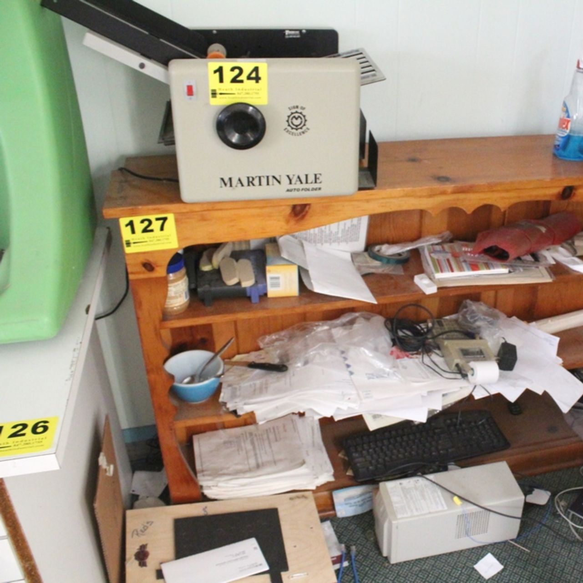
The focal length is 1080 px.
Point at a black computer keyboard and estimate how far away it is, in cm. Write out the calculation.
Position in the image: (423, 444)
Opposite edges: (349, 460), (500, 430)
Size in the image = sqrt((500 - 349)^2 + (460 - 430)^2) = 154 px
Physical size: about 36.1 cm
Depth = focal length * physical size / size in the image = 1080 * 36.1 / 154 = 253.2 cm
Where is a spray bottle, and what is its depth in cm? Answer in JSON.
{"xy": [577, 113], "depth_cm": 233.4}
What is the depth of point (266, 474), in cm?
239.2
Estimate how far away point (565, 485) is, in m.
2.63
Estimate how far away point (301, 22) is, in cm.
222.6
